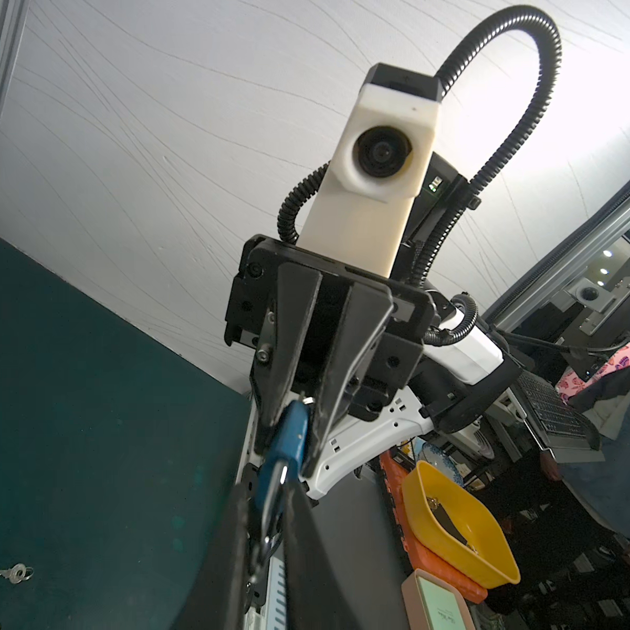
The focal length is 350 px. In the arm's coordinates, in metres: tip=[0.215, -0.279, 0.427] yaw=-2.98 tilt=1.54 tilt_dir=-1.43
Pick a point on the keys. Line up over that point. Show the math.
Keys: pixel (12, 573)
Spot straight below the gripper: below the picture
Error right in the picture ≈ -0.046 m
Error up in the picture ≈ 0.143 m
Picture right, in the arm's axes = (cos(yaw), sin(yaw)) = (cos(-2.98), sin(-2.98)) = (-0.987, -0.161)
Picture up, in the arm's axes = (-sin(yaw), cos(yaw)) = (0.161, -0.987)
Move = error right × picture right + error up × picture up = -0.046 × (-0.987, -0.161) + 0.143 × (0.161, -0.987) = (0.068, -0.134) m
Goal = tip + move = (0.215, -0.279) + (0.068, -0.134) = (0.283, -0.413) m
Length of the move = √(0.068² + (-0.134)²) = 0.150 m
Lined up to begin with (within 0.02 m)? 0.150 ≥ 0.02, so no
